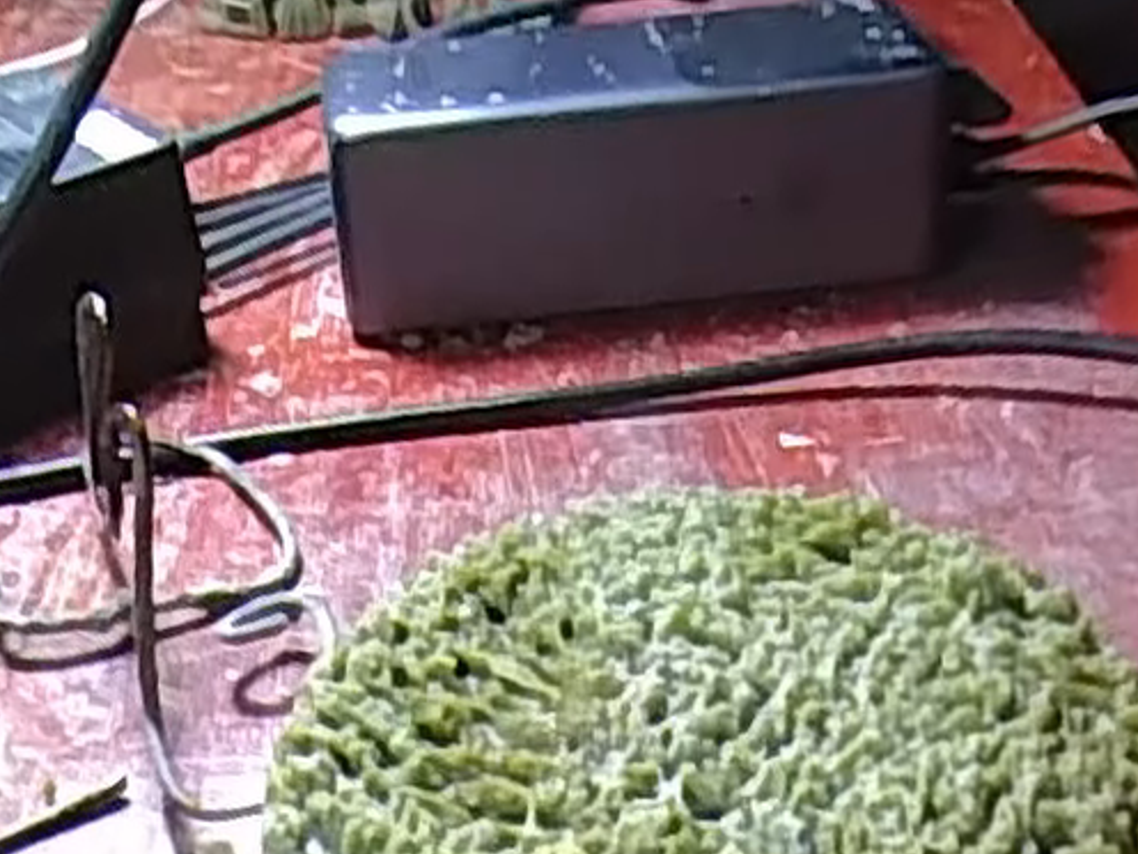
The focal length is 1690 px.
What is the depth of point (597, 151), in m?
0.342
